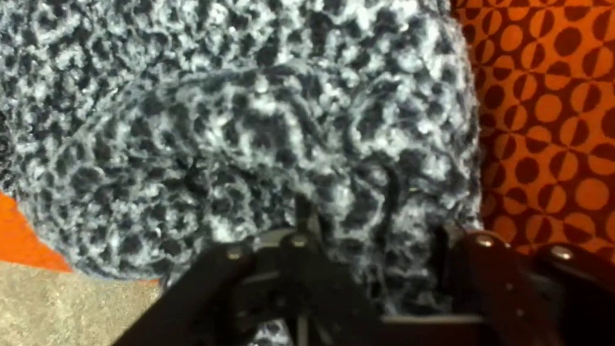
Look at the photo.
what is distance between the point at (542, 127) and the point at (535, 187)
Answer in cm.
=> Approximately 2.7 centimeters
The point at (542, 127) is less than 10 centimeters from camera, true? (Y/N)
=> N
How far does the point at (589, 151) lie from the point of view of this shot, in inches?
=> Approximately 7.2 inches
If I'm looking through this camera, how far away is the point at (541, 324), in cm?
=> Approximately 8.9 centimeters
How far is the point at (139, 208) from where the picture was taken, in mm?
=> Approximately 158 millimeters
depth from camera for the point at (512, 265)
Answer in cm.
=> Approximately 11.1 centimeters
